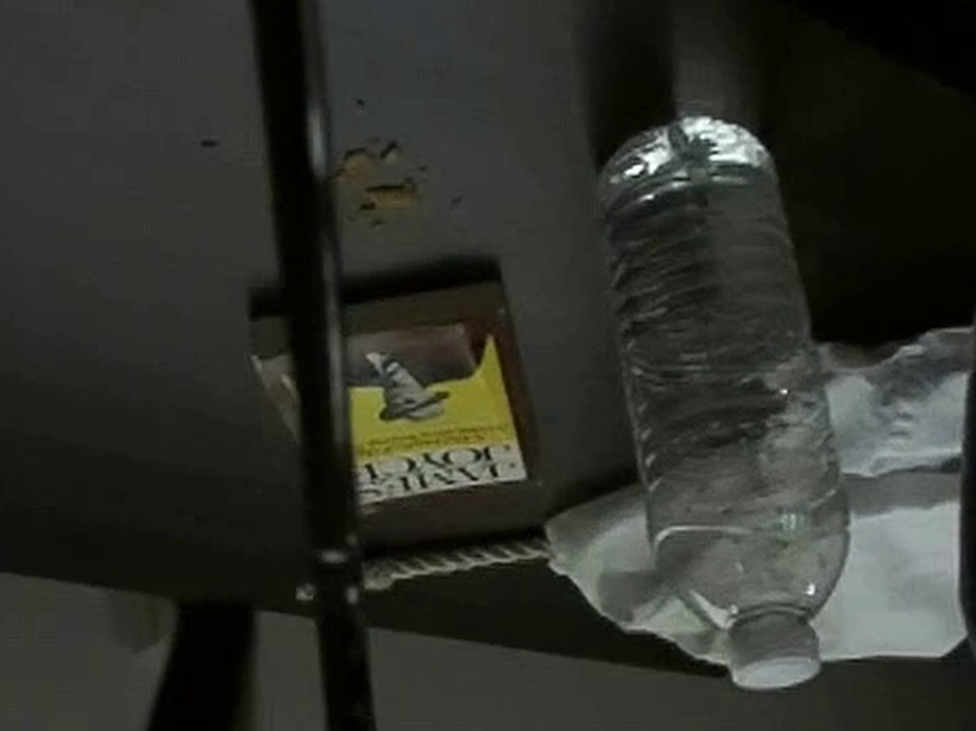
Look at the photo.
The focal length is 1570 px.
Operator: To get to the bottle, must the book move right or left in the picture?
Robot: right
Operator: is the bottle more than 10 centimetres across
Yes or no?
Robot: No.
